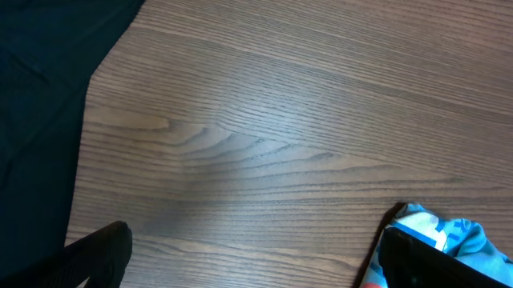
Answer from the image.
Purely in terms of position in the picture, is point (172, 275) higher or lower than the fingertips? Lower.
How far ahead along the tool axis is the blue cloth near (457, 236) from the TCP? 5.9 inches.
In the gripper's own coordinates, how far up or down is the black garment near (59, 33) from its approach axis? 2.4 inches up.
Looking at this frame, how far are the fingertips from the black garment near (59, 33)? 10.8 inches.
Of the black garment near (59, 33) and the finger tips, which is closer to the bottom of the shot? The finger tips.
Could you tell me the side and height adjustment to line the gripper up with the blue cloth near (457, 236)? 9.1 inches right; 6.1 inches down.
